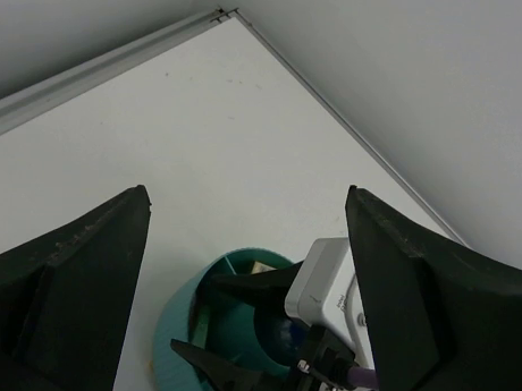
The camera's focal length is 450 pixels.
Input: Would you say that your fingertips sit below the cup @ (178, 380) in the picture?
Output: No
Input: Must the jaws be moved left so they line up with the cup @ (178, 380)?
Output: Yes
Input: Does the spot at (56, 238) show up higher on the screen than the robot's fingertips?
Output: No
